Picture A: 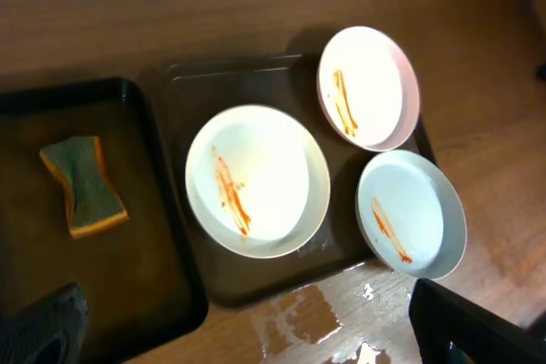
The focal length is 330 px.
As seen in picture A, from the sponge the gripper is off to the right.
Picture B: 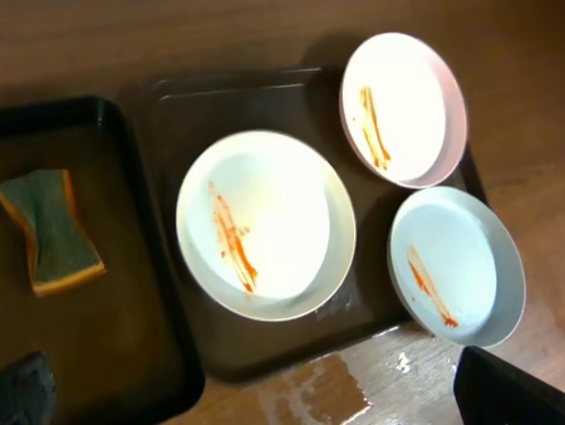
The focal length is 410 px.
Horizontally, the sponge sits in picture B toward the left.
